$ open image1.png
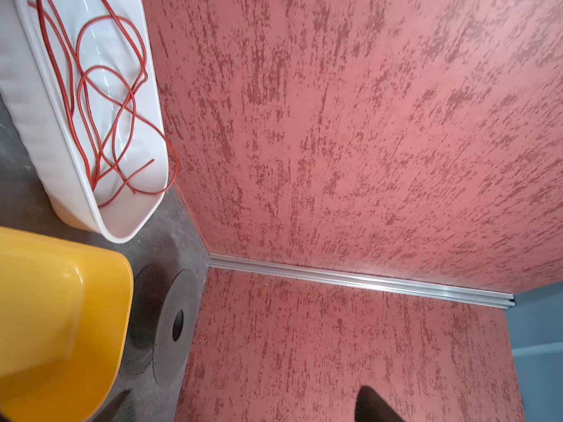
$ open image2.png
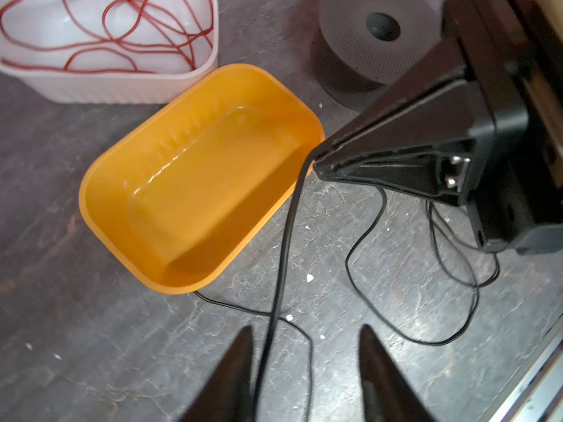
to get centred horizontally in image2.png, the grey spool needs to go left.
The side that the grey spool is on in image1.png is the left.
